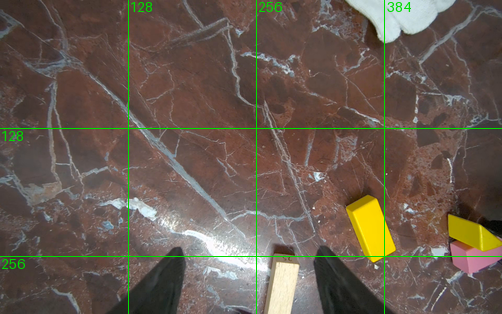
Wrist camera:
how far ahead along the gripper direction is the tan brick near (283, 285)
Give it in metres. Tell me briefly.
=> The tan brick near (283, 285): 0.043 meters.
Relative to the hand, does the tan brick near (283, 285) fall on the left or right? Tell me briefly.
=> The tan brick near (283, 285)? right.
